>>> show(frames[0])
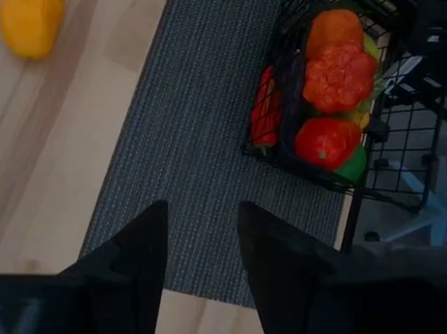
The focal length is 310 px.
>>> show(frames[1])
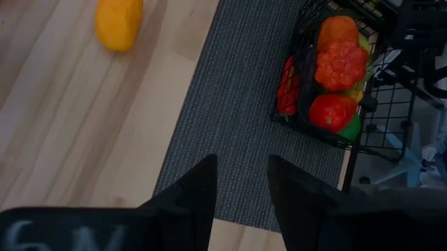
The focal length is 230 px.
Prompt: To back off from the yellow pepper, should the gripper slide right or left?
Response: Right.

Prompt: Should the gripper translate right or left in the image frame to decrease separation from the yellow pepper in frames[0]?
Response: Left.

